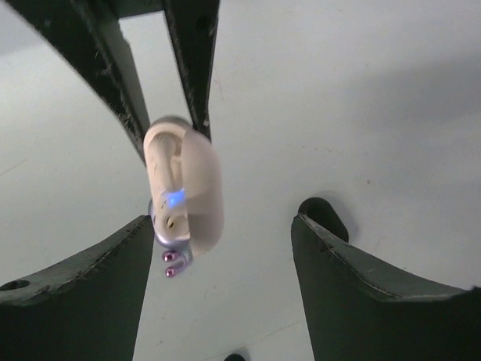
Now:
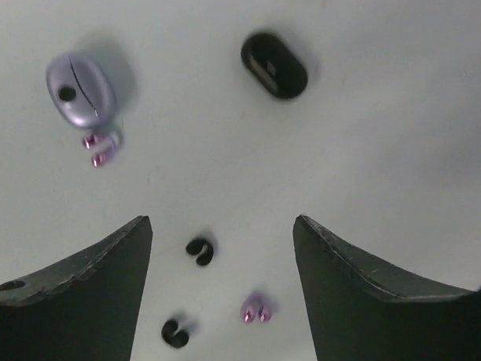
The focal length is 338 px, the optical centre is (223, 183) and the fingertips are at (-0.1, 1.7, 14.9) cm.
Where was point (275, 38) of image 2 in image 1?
[326, 202]
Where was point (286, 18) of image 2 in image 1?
[337, 189]
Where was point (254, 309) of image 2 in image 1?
out of view
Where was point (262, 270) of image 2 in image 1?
out of view
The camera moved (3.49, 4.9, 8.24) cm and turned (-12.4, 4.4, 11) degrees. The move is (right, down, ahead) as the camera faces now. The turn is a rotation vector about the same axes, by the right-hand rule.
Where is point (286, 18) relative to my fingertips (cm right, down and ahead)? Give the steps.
Same point in image 1: (337, 189)
Lens distortion: small
Without the rotation = (337, 189) rotated by (12.4, -4.4, -11) degrees = (303, 96)
Shift in y = 96 - 18 = 78 px
Pixels from centre = 96 - 183 = -87 px
Depth = (focal length × move down - pixels from centre × move ahead) / shift = (338 × 4.9 - (-87) × 8.24) / 78 = (1656.2 - (-716.88)) / 78 = 2373.08 / 78 = 30.4 cm
Right of the camera ≈ 5.8 cm
Down from the camera ≈ -15.1 cm
From the fingertips = (right, down, depth) - fingertips = (5.8, -15.1, 30.4) - (-0.1, 1.7, 14.9) = (5.9, -16.8, 15.5) cm
Between the fingers? no
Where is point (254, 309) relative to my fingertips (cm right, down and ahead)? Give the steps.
Same point in image 1: out of view, so can't triangulate
Depth ≈ 31.0 cm
Right of the camera = (x - centre x) × depth / focal length = (254 - 223) × 31.0 / 338 = 2.8 cm
Down from the camera = (y - centre y) × depth / focal length = (309 - 183) × 31.0 / 338 = 11.6 cm
From the fingertips = (right, down, depth) - fingertips = (2.8, 11.6, 31.0) - (-0.1, 1.7, 14.9) = (2.9, 9.9, 16.1) cm
Between the fingers? no
